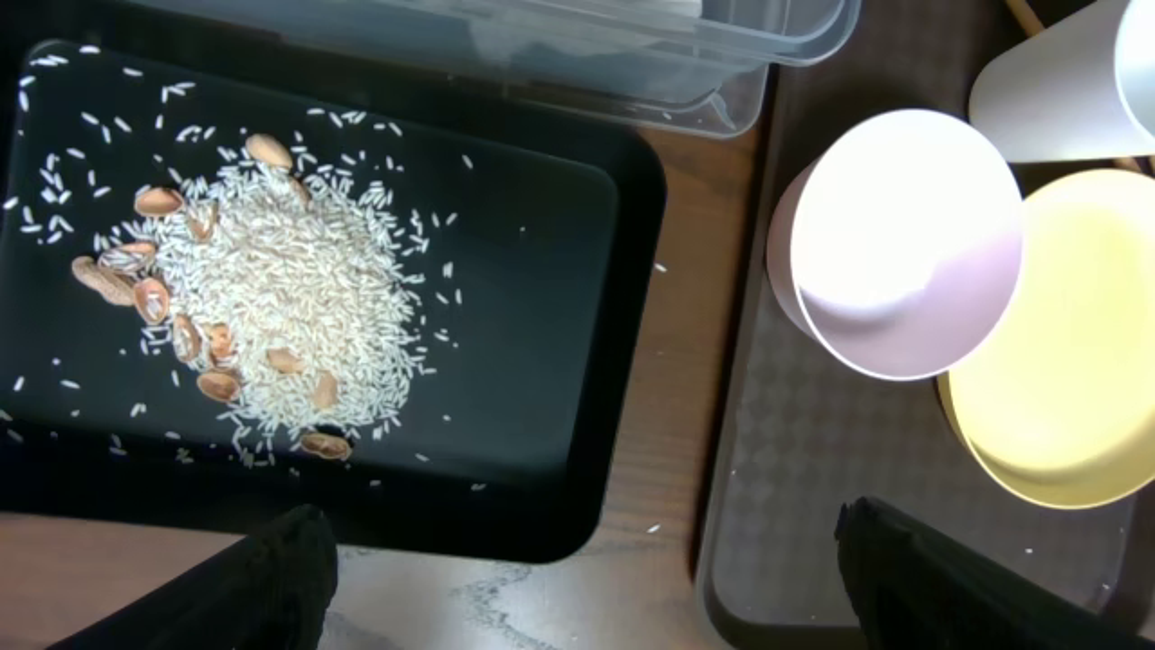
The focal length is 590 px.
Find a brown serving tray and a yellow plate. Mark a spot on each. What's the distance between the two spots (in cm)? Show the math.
Brown serving tray: pixel (836, 436), depth: about 31.4 cm
Yellow plate: pixel (1049, 396), depth: about 33.3 cm
Offset in the image plane: about 13.3 cm
Depth offset = 33.3 - 31.4 = 1.9 cm
Distance = sqrt(offset in the image plane^2 + depth offset^2) = sqrt(13.3^2 + 1.9^2) = 13.4 cm
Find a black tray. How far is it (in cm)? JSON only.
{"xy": [544, 244], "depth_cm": 27.5}
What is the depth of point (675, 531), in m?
0.305
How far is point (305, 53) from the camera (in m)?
0.237
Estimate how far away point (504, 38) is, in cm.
21.6
